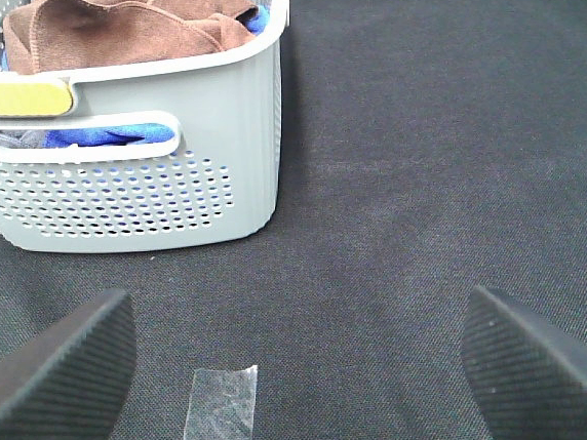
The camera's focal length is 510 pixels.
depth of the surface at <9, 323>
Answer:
395 mm
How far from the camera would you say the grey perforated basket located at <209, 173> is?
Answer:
353 mm
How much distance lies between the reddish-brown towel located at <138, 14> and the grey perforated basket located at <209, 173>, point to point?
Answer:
192 mm
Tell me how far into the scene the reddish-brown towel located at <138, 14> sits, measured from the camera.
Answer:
444 mm
